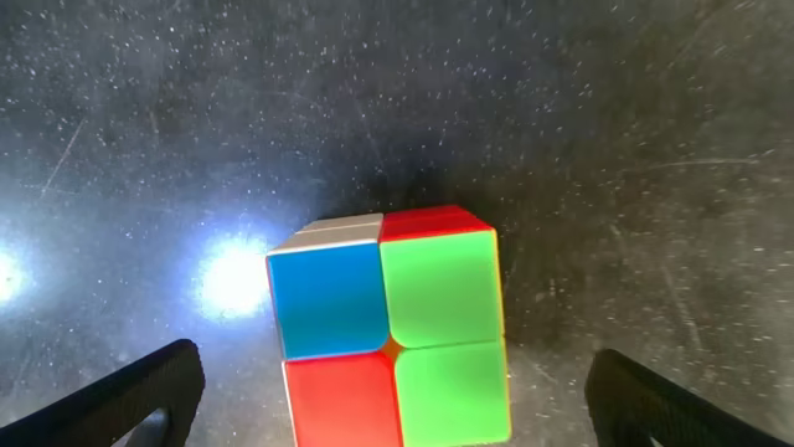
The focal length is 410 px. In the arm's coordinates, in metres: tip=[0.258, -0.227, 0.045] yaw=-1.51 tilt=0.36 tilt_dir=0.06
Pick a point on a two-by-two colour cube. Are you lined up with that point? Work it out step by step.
Two-by-two colour cube: at (387, 334)
Where the gripper would land: (395, 352)
Gap right in the picture ≈ -0.001 m
Gap up in the picture ≈ 0.009 m
Picture right, in the arm's axes = (cos(yaw), sin(yaw)) = (cos(-1.51), sin(-1.51)) = (0.061, -0.998)
Picture up, in the arm's axes = (-sin(yaw), cos(yaw)) = (0.998, 0.061)
Move = gap right × picture right + gap up × picture up = -0.001 × (0.061, -0.998) + 0.009 × (0.998, 0.061) = (0.009, 0.002) m
Target = tip + move = (0.258, -0.227) + (0.009, 0.002) = (0.267, -0.225) m
Distance to move = √(0.009² + 0.002²) = 0.009 m
Lined up (within 0.02 m)? 0.009 < 0.02, so yes
